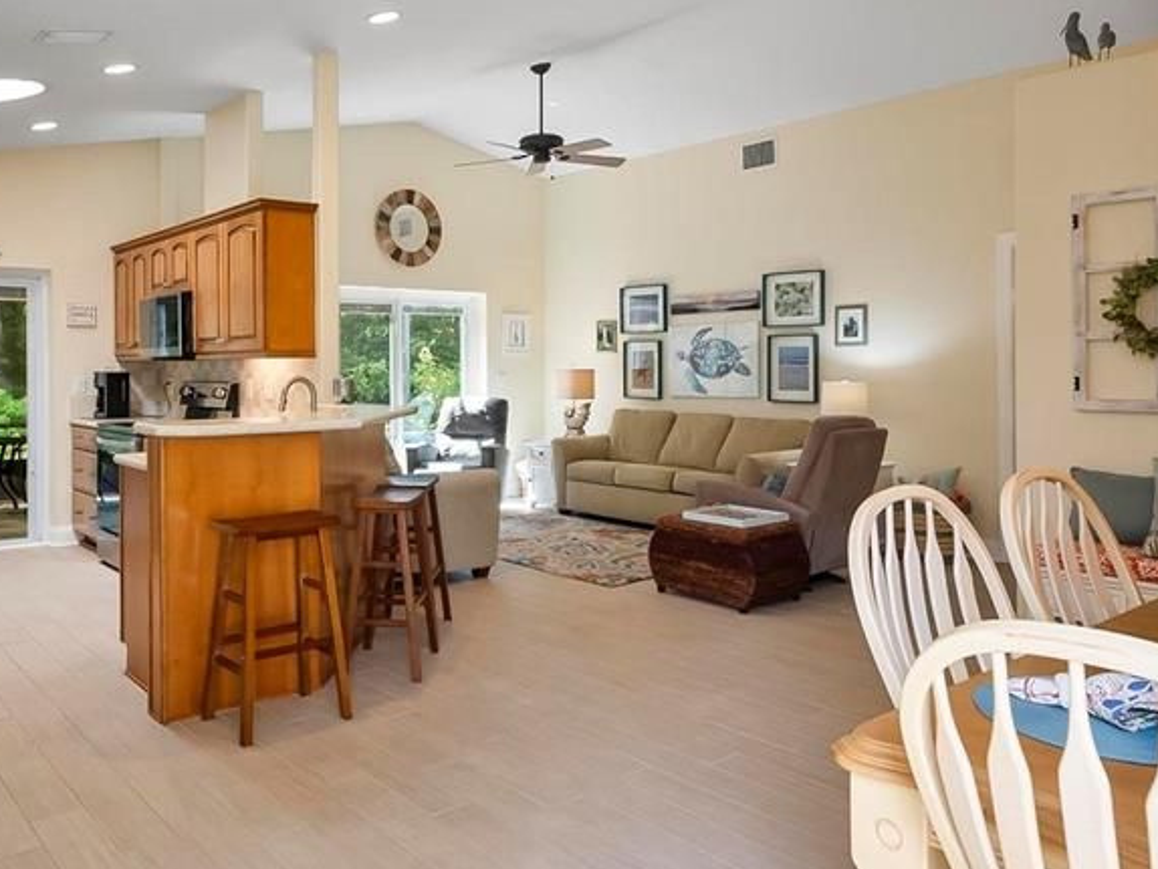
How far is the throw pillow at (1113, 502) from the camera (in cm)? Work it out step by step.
Edge pixels: (1071, 475), (1152, 475)
True size ~ 30.2 cm
Size in pixels = 1152 - 1071 = 81 px
Focal length ~ 1040 px
Depth = focal length * true size / size in pixels = 1040 * 30.2 / 81 = 387.8 cm
